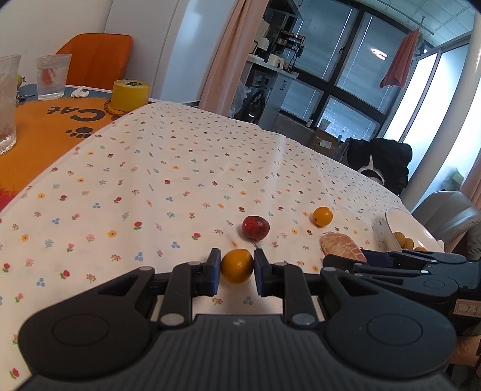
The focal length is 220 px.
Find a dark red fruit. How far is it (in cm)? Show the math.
Position in the image: (256, 227)
Edges: (242, 223), (268, 232)
Apparent size = sqrt((268 - 242)^2 + (232 - 223)^2) = 28 px
True size: about 2.5 cm
Depth = focal length * true size / apparent size = 220 * 2.5 / 28 = 19.6 cm
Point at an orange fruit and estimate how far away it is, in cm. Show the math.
Position in the image: (237, 262)
Edges: (237, 248), (237, 283)
Apparent size = 283 - 248 = 35 px
True size: about 2.3 cm
Depth = focal length * true size / apparent size = 220 * 2.3 / 35 = 14.5 cm
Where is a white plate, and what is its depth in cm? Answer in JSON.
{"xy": [399, 222], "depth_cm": 32.7}
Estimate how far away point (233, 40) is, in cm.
94.8
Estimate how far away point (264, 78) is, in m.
1.66
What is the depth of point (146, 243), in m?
0.15
